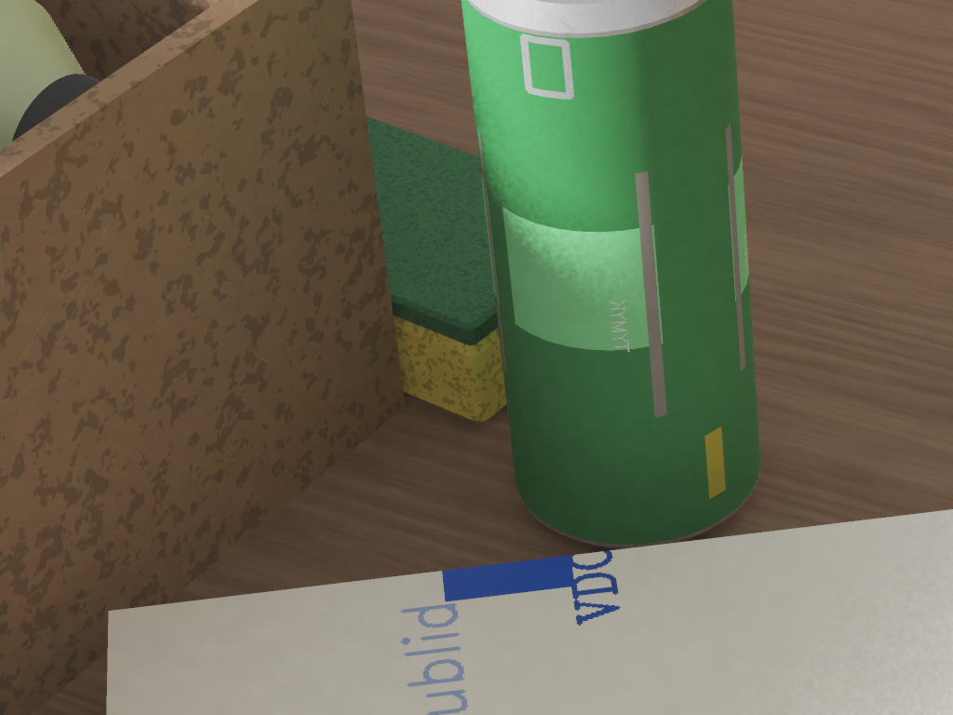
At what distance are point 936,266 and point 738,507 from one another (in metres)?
0.103

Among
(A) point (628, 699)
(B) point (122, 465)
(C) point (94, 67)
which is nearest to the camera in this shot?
(A) point (628, 699)

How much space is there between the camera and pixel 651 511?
2.415 feet

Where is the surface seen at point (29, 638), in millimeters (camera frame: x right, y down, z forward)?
(-91, 57, 715)

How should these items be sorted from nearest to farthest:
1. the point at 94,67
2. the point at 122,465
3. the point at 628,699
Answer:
the point at 628,699 < the point at 122,465 < the point at 94,67

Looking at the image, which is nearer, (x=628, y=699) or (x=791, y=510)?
(x=628, y=699)

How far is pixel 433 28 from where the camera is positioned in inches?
36.61

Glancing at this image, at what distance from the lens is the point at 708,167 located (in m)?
0.696

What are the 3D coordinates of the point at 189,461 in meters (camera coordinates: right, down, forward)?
(-0.060, 0.022, 0.739)

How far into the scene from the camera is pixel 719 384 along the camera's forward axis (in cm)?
72.6

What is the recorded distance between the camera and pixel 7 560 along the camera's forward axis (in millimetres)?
702

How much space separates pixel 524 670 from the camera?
68.5 cm

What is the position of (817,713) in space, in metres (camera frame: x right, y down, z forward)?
(0.064, 0.067, 0.667)

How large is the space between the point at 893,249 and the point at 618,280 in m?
0.145

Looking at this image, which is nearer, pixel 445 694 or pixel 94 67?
pixel 445 694

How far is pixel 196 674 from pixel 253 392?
0.260ft

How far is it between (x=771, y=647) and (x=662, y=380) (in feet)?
0.212

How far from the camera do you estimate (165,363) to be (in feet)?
2.371

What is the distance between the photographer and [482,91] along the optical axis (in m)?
0.693

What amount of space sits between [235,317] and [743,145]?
0.182 metres

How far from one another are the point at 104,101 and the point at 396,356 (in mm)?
127

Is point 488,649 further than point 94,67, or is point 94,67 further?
point 94,67

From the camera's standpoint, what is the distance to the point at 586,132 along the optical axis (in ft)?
2.235
